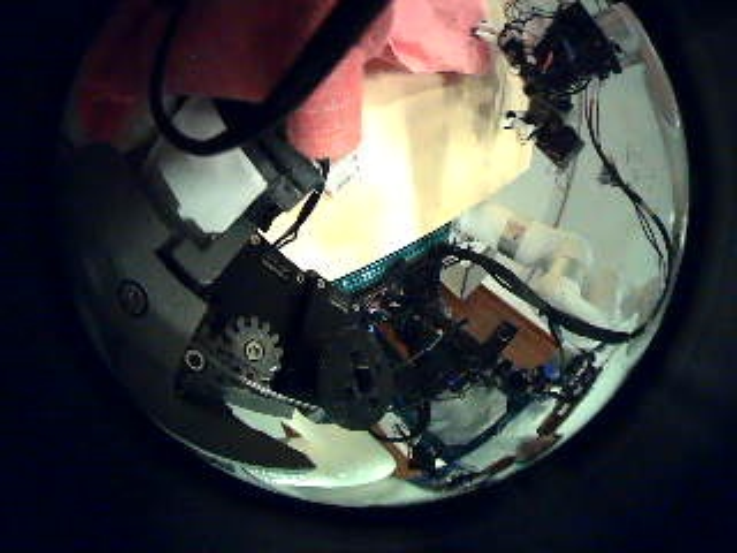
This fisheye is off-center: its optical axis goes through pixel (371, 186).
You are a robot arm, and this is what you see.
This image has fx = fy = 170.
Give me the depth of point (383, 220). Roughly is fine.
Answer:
236 millimetres
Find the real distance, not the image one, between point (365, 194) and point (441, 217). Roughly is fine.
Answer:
166 millimetres
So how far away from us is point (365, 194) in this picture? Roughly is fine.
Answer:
209 millimetres
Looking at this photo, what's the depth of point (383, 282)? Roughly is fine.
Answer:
352 millimetres
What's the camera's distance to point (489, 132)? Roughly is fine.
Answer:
298 millimetres
